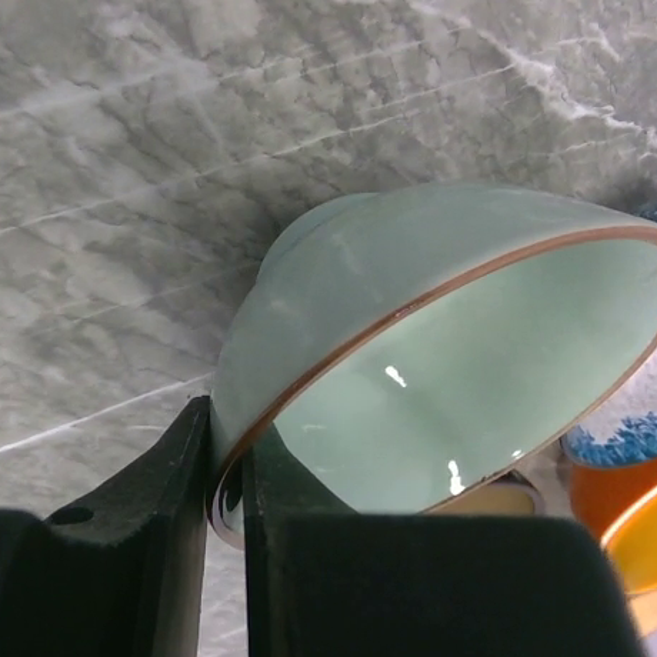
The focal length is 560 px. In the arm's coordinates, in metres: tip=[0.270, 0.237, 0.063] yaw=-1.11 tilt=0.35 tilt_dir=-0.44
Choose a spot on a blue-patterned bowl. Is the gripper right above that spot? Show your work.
Blue-patterned bowl: at (643, 422)
Going straight down, the gripper lands at: (191, 309)
Offset right in the picture ≈ 0.180 m
Offset up in the picture ≈ -0.067 m
Picture right, in the arm's axes = (cos(yaw), sin(yaw)) = (cos(-1.11), sin(-1.11)) = (0.445, -0.896)
Picture up, in the arm's axes = (-sin(yaw), cos(yaw)) = (0.896, 0.445)
Move = offset right × picture right + offset up × picture up = 0.180 × (0.445, -0.896) + (-0.067) × (0.896, 0.445) = (0.020, -0.191) m
Target = tip + move = (0.270, 0.237) + (0.020, -0.191) = (0.290, 0.046) m
Length of the move = √(0.020² + (-0.191)²) = 0.192 m
Lined up (within 0.02 m)? 0.192 ≥ 0.02, so no
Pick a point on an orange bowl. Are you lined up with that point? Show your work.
Orange bowl: at (637, 507)
Going straight down, the gripper lands at: (191, 309)
Offset right in the picture ≈ 0.192 m
Offset up in the picture ≈ -0.117 m
Picture right, in the arm's axes = (cos(yaw), sin(yaw)) = (cos(-1.11), sin(-1.11)) = (0.445, -0.896)
Picture up, in the arm's axes = (-sin(yaw), cos(yaw)) = (0.896, 0.445)
Move = offset right × picture right + offset up × picture up = 0.192 × (0.445, -0.896) + (-0.117) × (0.896, 0.445) = (-0.019, -0.224) m
Target = tip + move = (0.270, 0.237) + (-0.019, -0.224) = (0.251, 0.013) m
Length of the move = √((-0.019)² + (-0.224)²) = 0.225 m
Lined up (within 0.02 m)? 0.225 ≥ 0.02, so no
